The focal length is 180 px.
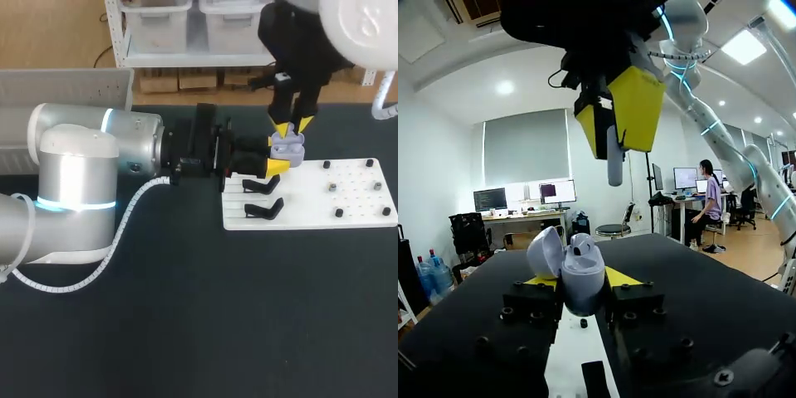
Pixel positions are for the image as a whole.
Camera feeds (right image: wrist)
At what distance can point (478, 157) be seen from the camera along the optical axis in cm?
256.3

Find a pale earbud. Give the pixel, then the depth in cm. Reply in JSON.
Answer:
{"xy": [615, 164], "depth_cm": 8.2}

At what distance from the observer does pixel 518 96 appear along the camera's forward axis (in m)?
2.100

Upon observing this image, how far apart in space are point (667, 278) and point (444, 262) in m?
2.604

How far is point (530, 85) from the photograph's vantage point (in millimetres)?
1884

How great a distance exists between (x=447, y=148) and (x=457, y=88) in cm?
98.2

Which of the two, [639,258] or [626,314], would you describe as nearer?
[626,314]

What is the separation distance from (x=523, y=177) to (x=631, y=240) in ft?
8.207

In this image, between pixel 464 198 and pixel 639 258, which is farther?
pixel 464 198

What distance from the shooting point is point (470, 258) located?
75.85 inches

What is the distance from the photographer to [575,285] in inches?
3.36

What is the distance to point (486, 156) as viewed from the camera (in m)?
2.592

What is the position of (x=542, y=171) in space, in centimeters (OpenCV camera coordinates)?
(-88.9, -46.2, 275.7)

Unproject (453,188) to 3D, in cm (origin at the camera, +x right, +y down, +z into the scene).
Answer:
(-219.2, -17.4, 200.7)

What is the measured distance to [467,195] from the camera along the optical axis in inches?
94.20

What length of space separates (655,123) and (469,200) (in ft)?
10.748

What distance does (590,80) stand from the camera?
0.104 meters

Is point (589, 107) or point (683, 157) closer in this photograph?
point (589, 107)

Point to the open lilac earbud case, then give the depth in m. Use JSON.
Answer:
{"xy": [579, 269], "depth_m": 0.089}
